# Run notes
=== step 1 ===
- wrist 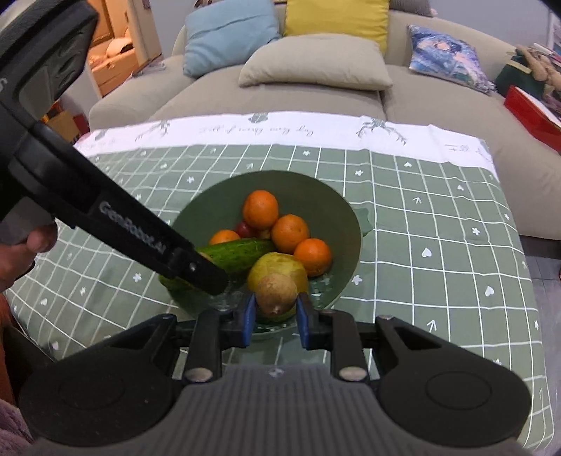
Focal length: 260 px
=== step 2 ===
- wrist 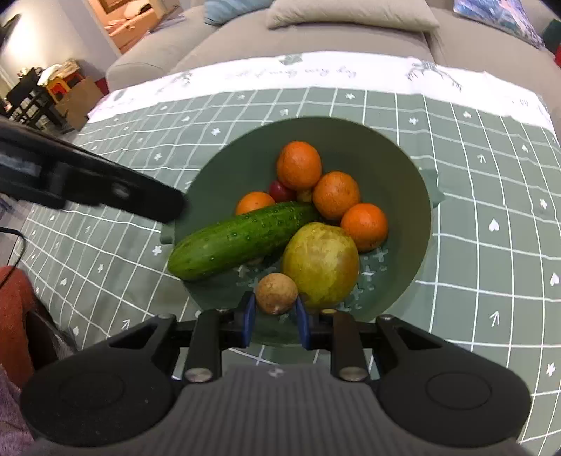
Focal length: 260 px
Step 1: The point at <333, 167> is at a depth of 427 millimeters.
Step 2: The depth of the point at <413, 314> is 200 millimeters.
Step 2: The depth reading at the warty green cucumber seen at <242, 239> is 185 millimeters.
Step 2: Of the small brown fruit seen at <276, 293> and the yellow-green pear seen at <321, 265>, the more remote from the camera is the yellow-green pear.
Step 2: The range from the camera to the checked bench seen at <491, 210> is 217 millimeters.
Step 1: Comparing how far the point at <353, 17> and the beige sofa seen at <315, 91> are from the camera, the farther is the point at <353, 17>.
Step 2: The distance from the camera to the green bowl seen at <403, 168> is 187 millimeters.
